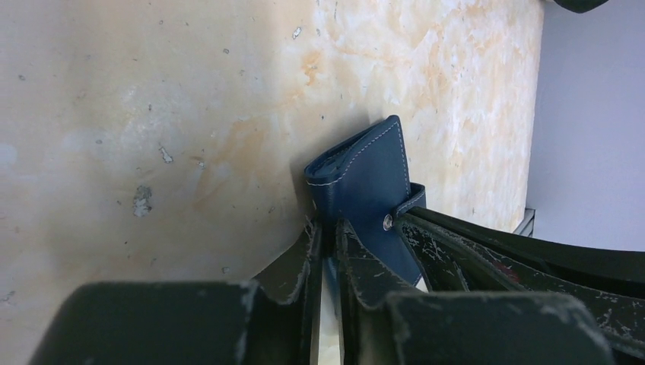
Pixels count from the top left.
> you're the gripper. is the blue wallet @ (363, 192) less than 1 cm from your fingertips? (yes/no)
no
> Which side of the fingers is the silver snap @ (388, 222) on, and how far over? Tell me briefly.
3.2 cm to the right.
> How far away along the pointing direction is the silver snap @ (388, 222) from the gripper fingertips? Tell me briefly.
Estimated 1.5 cm.
